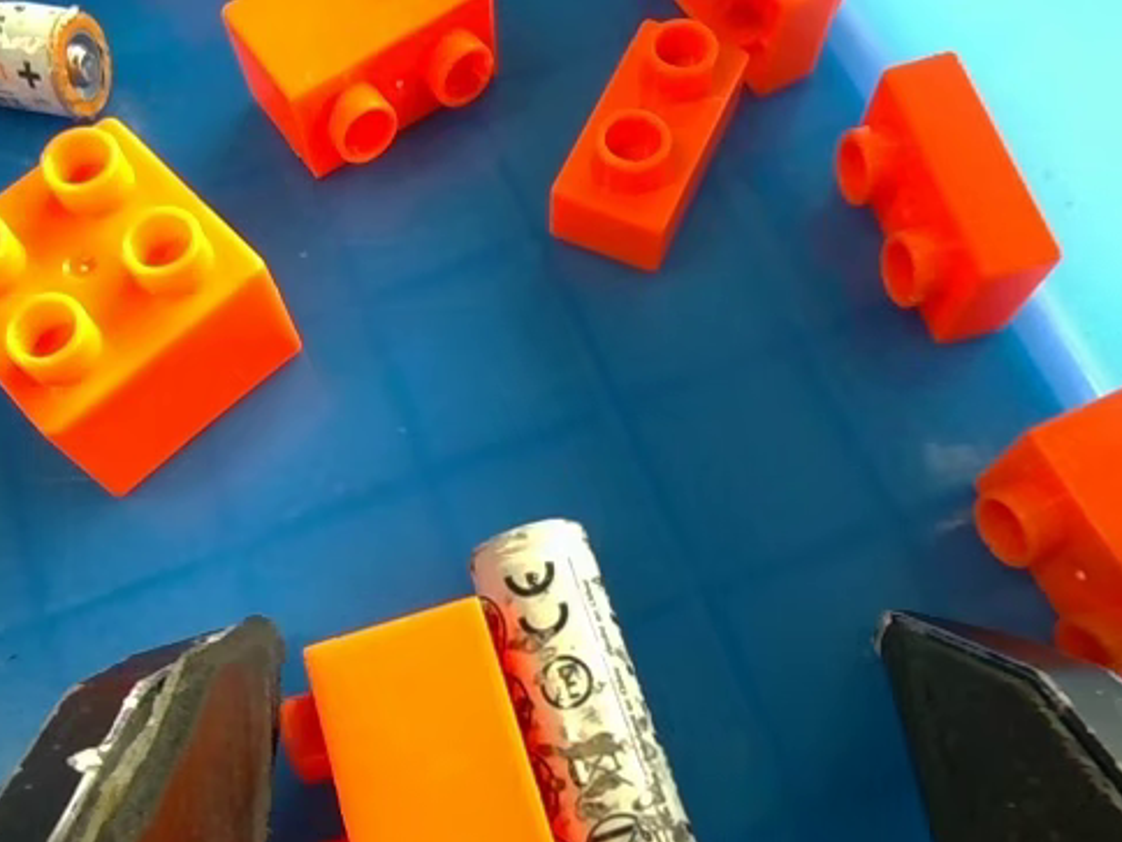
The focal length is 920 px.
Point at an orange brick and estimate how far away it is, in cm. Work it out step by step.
Pixel: (430, 773)
Edge pixels: (342, 805), (524, 750)
Size in pixels = sqrt((524 - 342)^2 + (805 - 750)^2) = 190 px
True size ≈ 1.8 cm
Depth = focal length * true size / size in pixels = 920 * 1.8 / 190 = 8.7 cm
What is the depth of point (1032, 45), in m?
0.12
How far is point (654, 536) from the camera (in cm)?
10.8
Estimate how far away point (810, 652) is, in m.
0.10
